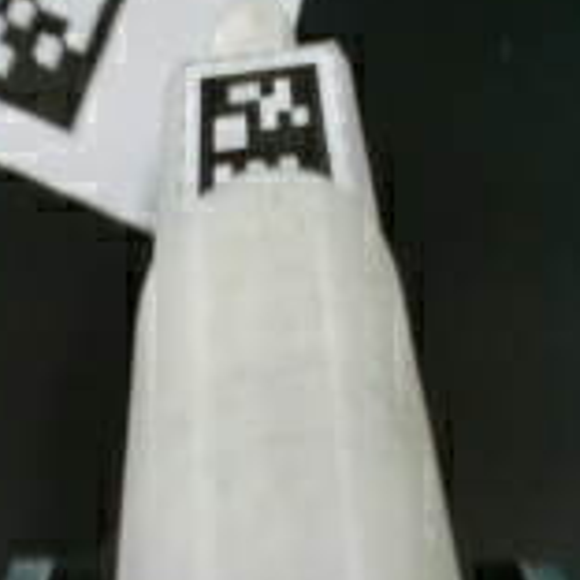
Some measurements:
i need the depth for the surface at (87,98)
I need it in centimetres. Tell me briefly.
Along the camera's viewing axis, the surface at (87,98) is 15.3 cm out.
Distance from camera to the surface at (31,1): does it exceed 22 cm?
No.
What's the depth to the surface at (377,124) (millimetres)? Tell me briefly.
From the lens, the surface at (377,124) is about 157 mm away.
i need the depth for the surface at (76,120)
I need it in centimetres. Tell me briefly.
The surface at (76,120) is at a depth of 15.0 cm.
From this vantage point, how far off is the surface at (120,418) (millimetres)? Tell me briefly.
The surface at (120,418) is at a depth of 120 mm.
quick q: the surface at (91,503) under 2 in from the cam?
No.
